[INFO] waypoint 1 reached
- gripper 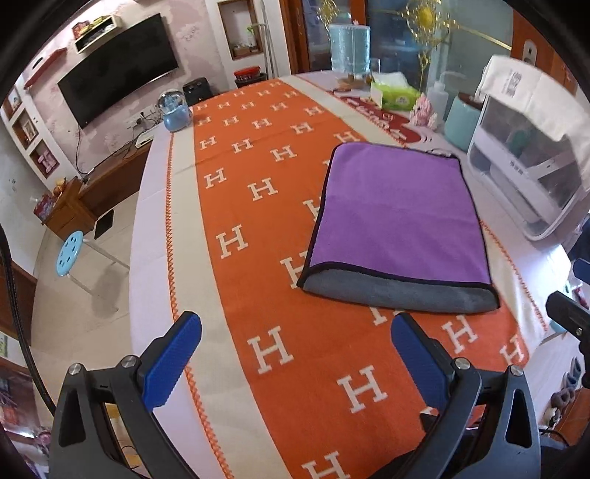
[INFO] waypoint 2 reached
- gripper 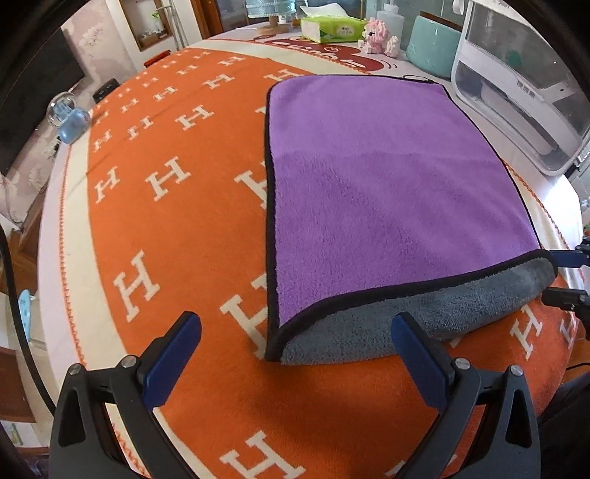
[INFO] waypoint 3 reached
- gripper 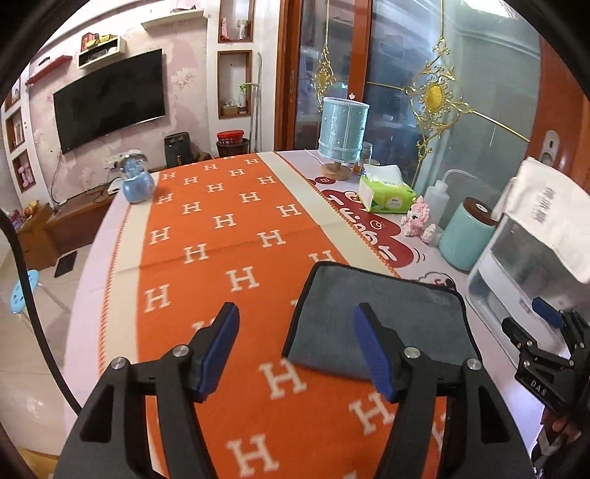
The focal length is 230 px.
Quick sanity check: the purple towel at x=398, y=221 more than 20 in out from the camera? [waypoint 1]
No.
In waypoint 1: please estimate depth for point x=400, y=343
Approximately 3.8 in.
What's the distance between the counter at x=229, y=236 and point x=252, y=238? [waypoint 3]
Approximately 1.9 in.
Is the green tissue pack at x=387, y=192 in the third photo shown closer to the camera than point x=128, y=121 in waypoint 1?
Yes.
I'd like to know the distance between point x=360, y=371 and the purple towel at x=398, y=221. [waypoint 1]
Approximately 8.7 in.
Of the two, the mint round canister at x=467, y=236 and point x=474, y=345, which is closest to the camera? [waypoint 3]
Point x=474, y=345.
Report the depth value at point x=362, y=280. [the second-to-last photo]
Approximately 5.6 in.
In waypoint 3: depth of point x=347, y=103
Approximately 19.9 in.
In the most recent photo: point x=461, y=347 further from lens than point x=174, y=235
No.
